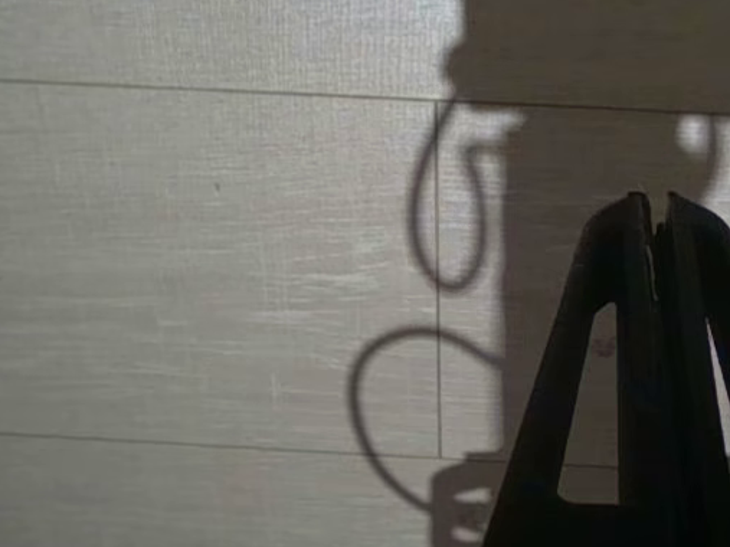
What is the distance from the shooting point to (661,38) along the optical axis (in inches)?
15.93

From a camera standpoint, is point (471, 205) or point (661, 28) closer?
point (661, 28)

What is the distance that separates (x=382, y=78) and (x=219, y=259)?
0.13m

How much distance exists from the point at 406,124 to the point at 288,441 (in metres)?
0.19

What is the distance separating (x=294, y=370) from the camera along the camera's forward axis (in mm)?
515

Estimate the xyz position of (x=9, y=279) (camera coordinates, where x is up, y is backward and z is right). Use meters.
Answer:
(-0.003, -0.532, -0.178)

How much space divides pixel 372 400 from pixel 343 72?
17.5 cm

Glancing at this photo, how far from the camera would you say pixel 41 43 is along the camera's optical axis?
475mm

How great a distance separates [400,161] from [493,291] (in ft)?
0.26

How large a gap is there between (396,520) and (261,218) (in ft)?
0.62

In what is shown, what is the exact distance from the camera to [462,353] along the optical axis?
1.598 ft

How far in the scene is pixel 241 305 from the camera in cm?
50.6

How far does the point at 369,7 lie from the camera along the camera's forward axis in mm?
431

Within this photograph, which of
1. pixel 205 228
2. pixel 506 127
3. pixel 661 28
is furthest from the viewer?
pixel 205 228

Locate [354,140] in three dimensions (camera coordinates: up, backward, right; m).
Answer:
(0.064, -0.456, -0.003)

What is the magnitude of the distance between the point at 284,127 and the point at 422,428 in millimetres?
175

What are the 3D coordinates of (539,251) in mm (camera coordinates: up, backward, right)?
(11, -456, 86)

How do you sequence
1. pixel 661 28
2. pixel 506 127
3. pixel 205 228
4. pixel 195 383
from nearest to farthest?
pixel 661 28 < pixel 506 127 < pixel 205 228 < pixel 195 383

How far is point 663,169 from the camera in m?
0.43

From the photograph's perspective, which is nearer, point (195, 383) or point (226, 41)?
point (226, 41)

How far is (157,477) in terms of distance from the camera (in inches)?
22.16

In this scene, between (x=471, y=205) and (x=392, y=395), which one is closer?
(x=471, y=205)

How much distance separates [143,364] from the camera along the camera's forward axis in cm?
53.4
